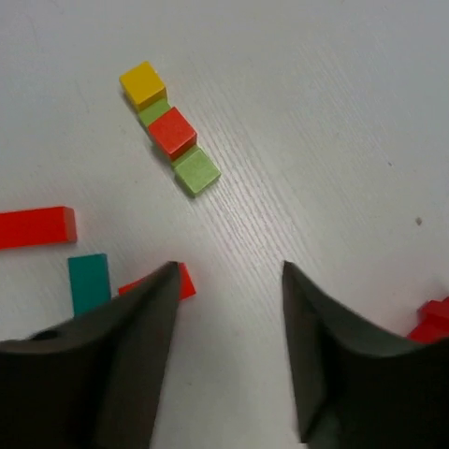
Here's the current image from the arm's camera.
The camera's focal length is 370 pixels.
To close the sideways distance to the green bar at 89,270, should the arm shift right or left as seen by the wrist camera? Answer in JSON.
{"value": "left"}
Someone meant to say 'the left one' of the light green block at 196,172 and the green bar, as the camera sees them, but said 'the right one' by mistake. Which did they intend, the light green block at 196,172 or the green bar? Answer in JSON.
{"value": "the green bar"}
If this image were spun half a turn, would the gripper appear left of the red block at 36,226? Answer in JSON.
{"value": "yes"}
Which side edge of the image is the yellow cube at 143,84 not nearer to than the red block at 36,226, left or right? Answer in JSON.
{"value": "left"}
